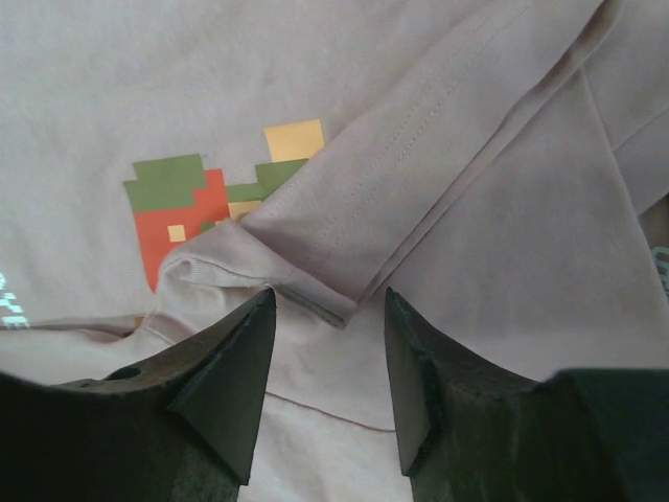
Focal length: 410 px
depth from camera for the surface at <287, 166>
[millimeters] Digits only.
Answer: 155
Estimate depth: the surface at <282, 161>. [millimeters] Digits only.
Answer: 155
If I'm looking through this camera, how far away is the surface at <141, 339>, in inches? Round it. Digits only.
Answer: 7
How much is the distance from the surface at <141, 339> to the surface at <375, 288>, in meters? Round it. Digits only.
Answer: 0.11
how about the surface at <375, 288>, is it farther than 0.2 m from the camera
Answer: no
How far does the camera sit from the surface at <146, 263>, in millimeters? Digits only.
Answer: 175
